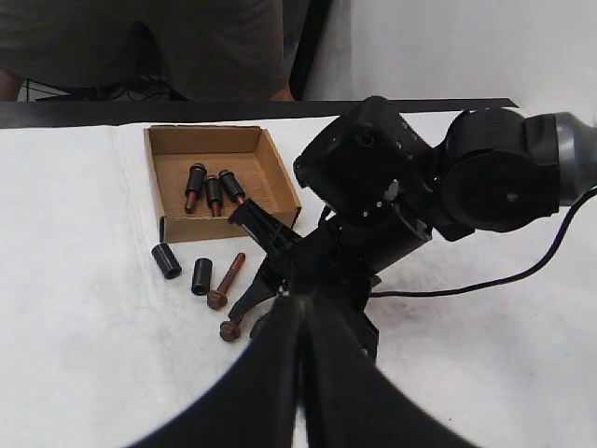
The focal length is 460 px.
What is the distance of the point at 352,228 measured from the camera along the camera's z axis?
340 mm

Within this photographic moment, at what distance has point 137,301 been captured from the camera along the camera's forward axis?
425mm

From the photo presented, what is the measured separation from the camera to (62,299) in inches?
16.12

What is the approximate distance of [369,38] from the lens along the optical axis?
139.6cm

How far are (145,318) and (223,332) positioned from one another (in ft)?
0.237

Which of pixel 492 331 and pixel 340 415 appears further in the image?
pixel 492 331

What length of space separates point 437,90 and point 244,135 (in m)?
0.738

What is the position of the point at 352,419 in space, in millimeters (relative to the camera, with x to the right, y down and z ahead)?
(7, 30, 65)

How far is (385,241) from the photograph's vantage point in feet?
1.075

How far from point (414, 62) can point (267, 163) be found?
80.1 centimetres

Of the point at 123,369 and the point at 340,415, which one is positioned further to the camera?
the point at 123,369

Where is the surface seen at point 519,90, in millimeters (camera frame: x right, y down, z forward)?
(457, -237, 967)

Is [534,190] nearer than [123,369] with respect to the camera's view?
Yes

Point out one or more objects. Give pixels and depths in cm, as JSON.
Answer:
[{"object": "cardboard box", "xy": [281, 191], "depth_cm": 55.3}]

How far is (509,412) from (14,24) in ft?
3.413

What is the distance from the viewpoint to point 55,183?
506 millimetres

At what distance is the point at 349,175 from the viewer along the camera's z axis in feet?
1.041

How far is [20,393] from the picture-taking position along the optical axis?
347 millimetres
